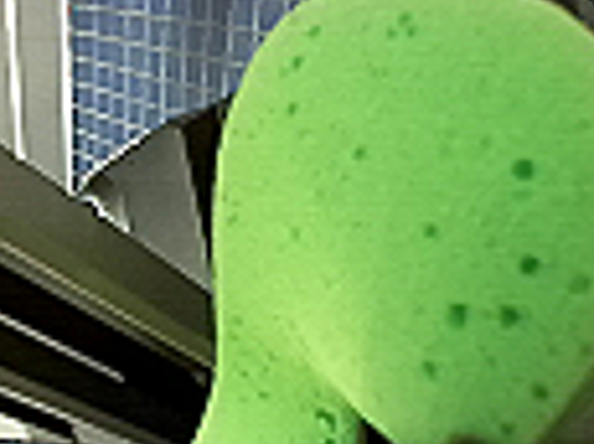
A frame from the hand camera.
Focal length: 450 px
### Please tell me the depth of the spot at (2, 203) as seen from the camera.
Roughly 182 mm.

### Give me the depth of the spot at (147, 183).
Roughly 486 mm.

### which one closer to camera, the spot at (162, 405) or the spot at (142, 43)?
The spot at (162, 405).

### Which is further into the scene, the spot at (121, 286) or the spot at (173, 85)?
The spot at (173, 85).

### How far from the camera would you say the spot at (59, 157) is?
Roughly 1103 mm.

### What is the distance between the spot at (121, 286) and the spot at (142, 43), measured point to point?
Roughly 779 mm.

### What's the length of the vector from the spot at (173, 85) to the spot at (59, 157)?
Roughly 441 mm.

